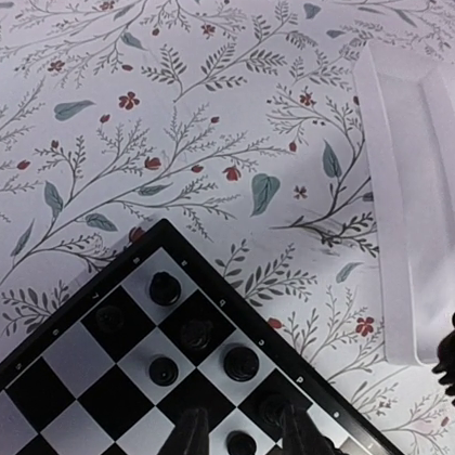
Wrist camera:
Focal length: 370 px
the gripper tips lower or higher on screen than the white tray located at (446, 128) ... lower
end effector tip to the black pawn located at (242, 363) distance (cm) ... 10.1
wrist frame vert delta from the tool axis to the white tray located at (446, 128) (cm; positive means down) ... -4.9
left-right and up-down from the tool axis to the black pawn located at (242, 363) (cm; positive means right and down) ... -0.2, 5.9
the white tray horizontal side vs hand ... right
